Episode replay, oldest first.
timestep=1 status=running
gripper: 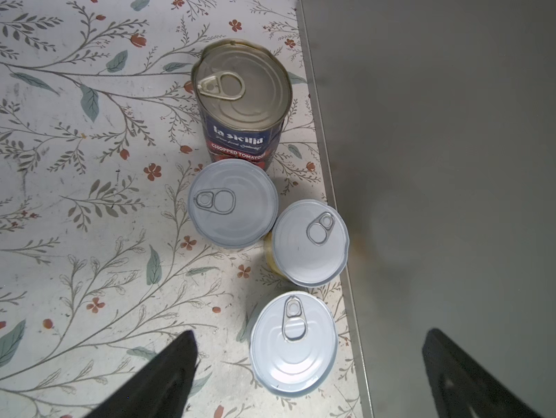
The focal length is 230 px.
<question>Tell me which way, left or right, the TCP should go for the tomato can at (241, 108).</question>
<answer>left</answer>
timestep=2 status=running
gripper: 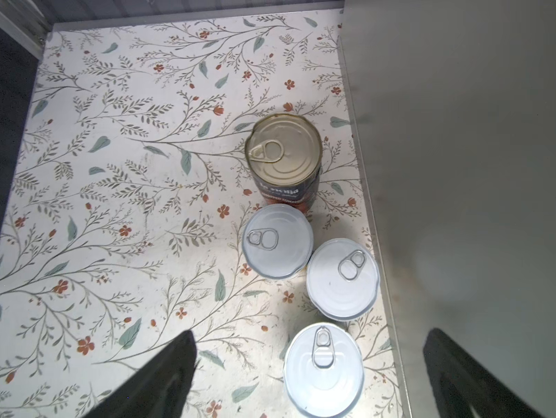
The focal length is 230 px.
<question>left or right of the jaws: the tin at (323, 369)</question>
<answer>right</answer>
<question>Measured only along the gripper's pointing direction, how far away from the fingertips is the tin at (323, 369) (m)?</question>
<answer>0.07</answer>
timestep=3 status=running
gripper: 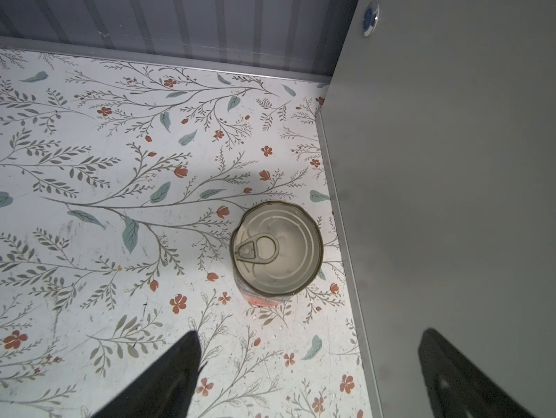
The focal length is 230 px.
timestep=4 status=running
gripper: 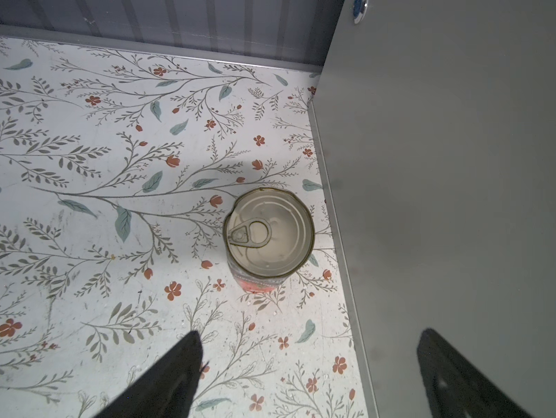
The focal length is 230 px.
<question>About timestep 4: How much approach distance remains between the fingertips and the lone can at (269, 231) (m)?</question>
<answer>0.10</answer>
